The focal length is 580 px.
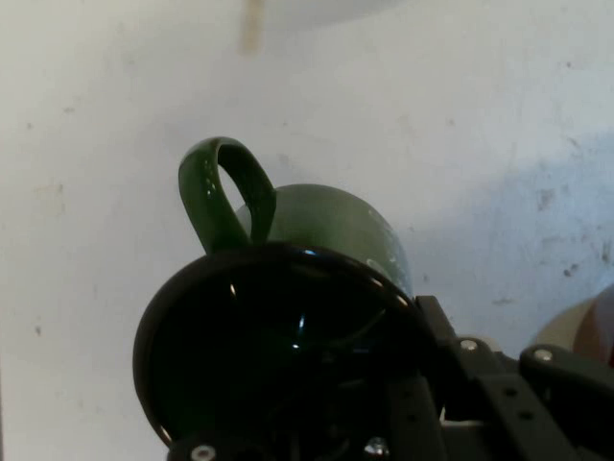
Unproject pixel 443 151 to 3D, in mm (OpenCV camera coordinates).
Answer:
(64, -37, 272)

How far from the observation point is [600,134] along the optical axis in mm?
256

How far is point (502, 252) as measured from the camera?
0.260 meters

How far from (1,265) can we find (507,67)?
0.283 metres

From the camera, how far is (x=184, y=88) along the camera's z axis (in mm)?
311

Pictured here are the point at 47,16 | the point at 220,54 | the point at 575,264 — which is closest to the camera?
the point at 575,264

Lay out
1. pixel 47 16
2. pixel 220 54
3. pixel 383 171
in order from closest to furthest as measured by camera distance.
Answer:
pixel 383 171
pixel 220 54
pixel 47 16

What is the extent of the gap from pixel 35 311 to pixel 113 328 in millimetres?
48

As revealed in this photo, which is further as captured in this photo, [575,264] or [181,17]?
[181,17]

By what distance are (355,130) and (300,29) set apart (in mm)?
62

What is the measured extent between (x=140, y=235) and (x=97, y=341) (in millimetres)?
59

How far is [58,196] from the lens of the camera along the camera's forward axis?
322 millimetres

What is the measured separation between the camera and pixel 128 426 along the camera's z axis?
29.3cm

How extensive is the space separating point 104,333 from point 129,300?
2.2cm

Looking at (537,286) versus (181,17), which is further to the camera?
(181,17)

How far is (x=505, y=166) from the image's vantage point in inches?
10.39

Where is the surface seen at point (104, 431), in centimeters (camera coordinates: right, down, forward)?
(-10.2, 10.2, 29.5)

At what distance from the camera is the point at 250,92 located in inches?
11.86

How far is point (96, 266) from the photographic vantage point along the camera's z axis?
1.016 feet

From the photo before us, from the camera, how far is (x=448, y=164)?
0.888 ft

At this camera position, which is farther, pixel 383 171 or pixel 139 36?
pixel 139 36

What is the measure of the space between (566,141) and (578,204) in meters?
0.028

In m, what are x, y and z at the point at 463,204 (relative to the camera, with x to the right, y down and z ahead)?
(0.072, -0.012, 0.267)
